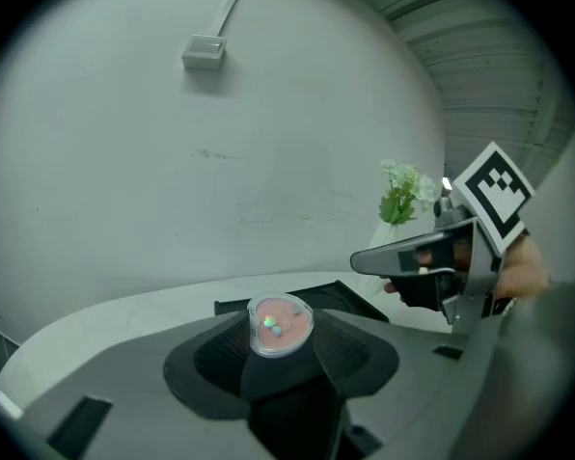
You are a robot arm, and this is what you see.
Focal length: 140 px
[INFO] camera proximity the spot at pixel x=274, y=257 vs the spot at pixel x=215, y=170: the spot at pixel x=215, y=170
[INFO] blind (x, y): not in view
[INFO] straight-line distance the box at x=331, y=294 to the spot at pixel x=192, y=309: 28.8 centimetres
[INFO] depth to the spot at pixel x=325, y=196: 44.3 centimetres
